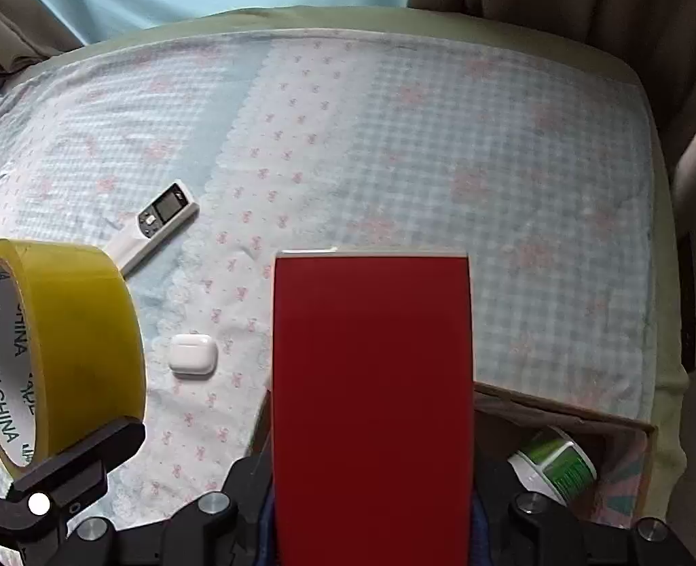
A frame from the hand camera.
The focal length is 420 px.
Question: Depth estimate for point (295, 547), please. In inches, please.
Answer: 2.8 inches.

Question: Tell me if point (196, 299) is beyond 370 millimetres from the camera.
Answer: Yes.

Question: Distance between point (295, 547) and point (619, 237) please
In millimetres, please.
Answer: 468 millimetres.

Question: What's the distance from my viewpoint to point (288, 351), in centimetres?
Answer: 8.0 centimetres.

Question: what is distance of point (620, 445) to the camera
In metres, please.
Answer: 0.293 metres.

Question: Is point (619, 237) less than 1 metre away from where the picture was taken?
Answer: Yes.

